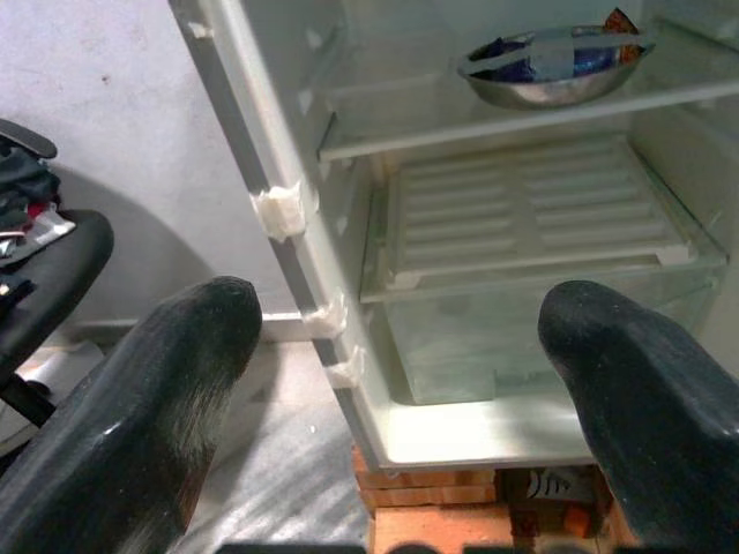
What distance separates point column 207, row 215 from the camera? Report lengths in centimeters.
94.9
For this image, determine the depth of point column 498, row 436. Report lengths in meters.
0.617
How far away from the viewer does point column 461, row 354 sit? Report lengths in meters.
0.599
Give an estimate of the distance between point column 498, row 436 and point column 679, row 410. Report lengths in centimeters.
60.4
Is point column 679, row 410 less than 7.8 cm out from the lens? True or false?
True.
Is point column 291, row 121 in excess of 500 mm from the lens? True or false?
False.
